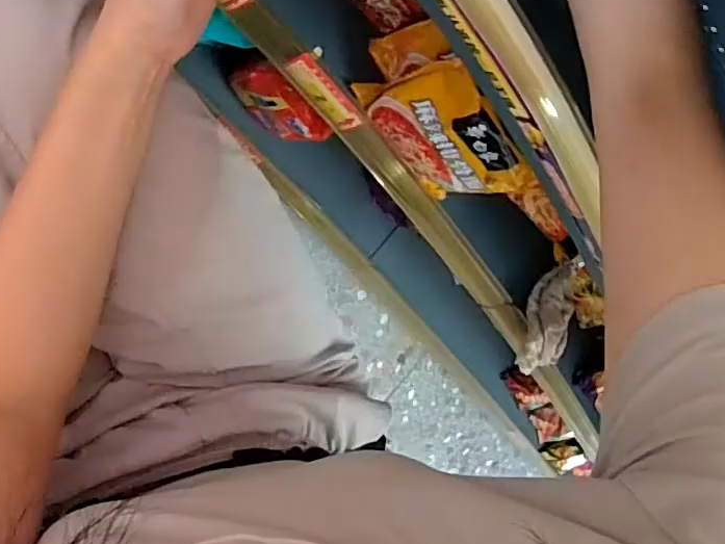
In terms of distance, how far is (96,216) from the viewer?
310mm

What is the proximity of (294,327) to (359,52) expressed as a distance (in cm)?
28.3

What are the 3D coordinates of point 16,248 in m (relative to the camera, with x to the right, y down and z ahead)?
(-0.176, -0.011, 0.293)

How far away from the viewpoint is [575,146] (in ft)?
1.291

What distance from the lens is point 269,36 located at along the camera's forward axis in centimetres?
57.3

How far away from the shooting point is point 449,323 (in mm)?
1190

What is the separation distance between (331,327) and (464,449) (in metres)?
1.207

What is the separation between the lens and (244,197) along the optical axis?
42.7 centimetres

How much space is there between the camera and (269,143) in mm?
866

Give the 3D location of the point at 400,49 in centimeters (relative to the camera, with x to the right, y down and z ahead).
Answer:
(4.5, -21.8, 61.1)

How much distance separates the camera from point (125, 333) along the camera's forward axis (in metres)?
0.383

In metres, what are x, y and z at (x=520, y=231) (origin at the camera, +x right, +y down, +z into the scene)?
(0.196, -0.046, 0.769)

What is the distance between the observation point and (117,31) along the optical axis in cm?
27.3

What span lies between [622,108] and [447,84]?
0.869 feet

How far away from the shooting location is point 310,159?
89.9 centimetres

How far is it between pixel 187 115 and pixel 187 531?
241 mm
